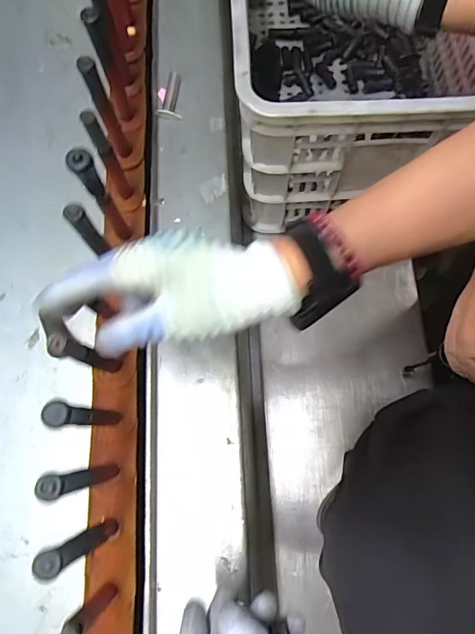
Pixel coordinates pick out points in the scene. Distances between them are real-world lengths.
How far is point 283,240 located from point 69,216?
0.17 metres

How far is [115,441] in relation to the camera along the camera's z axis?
43.8 cm

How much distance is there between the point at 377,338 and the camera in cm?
69.5

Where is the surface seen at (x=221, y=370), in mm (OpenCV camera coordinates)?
(-17, 58, 478)

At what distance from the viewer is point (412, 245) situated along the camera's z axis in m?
0.32

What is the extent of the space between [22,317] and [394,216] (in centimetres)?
41.2

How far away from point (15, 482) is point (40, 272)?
0.23 metres

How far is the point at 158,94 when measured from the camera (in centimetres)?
57.7

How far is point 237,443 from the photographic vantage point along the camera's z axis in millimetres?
456

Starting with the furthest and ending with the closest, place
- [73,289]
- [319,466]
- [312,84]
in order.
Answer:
[312,84] > [319,466] > [73,289]

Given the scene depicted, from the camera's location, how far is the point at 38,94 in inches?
23.39

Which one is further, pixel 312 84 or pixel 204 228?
pixel 312 84

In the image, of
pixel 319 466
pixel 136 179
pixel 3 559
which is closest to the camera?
pixel 3 559

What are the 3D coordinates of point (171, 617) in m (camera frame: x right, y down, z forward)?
(-0.063, 0.286, 0.429)

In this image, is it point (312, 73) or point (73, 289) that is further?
point (312, 73)

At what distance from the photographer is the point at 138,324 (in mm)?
315

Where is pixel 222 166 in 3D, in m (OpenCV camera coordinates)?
(-0.019, -0.189, 0.542)

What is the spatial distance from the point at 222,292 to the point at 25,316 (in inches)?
11.82

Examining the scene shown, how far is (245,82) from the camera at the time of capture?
1.458 ft

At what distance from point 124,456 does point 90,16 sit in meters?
0.42

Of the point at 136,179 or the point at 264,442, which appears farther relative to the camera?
the point at 264,442

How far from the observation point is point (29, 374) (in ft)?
1.59

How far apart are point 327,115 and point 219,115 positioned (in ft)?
0.61
